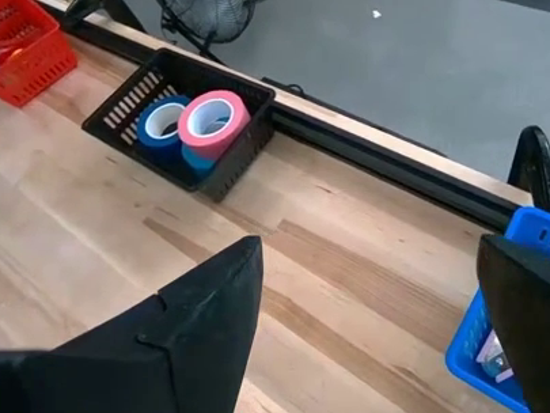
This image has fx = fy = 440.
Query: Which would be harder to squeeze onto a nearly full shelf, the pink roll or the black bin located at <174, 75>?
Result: the black bin
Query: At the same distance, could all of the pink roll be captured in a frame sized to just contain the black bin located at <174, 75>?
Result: yes
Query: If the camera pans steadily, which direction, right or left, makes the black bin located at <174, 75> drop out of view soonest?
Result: right
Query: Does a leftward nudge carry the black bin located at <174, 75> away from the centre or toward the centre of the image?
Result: away from the centre
